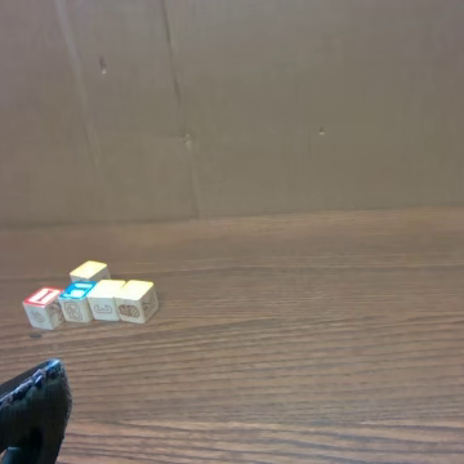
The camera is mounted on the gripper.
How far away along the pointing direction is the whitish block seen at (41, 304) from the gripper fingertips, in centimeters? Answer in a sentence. Along where the gripper points, the separation between its tips and the whitish block seen at (41, 304) is 27.2 cm.
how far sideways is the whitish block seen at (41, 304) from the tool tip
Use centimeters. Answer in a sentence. The lateral move that lines the hand up with the whitish block seen at (41, 304) is 22.7 cm to the left.
